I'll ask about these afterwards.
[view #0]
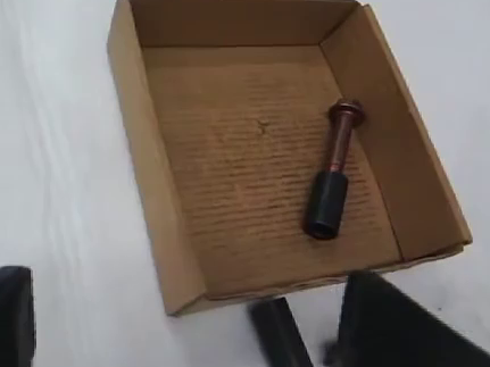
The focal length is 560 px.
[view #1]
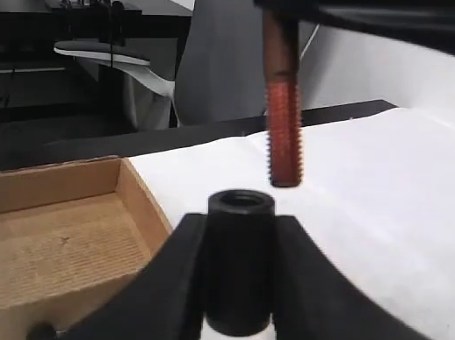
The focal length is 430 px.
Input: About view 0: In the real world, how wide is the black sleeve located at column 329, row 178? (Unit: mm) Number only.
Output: 18
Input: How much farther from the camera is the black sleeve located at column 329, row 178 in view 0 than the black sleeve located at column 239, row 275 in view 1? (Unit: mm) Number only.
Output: 194
